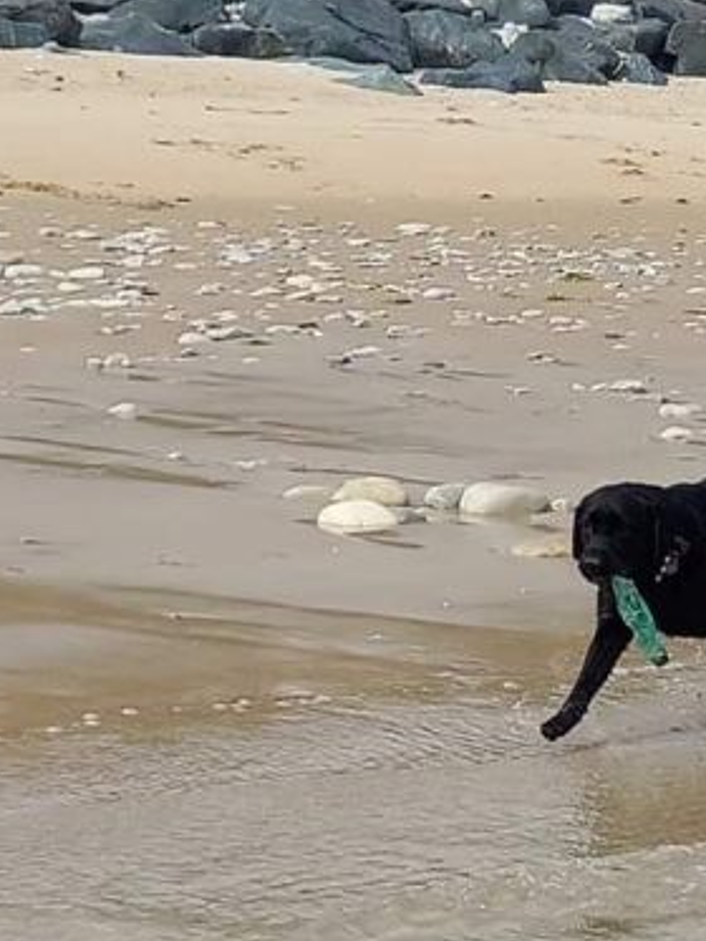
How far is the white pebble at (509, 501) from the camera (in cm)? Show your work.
Opposite edges: (458, 501), (549, 501)
True size ≈ 20.6 cm
Size in the image = 549 − 458 = 91 px
Focal length ≈ 3090 px
Distance from the camera = focal length × true size ÷ size in the image = 3090 × 20.6 ÷ 91 = 699.5 cm
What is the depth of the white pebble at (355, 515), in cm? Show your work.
Opposite edges: (316, 517), (404, 517)
True size ≈ 19.1 cm
Size in the image = 404 − 316 = 88 px
Distance from the camera = focal length × true size ÷ size in the image = 3090 × 19.1 ÷ 88 = 670.7 cm
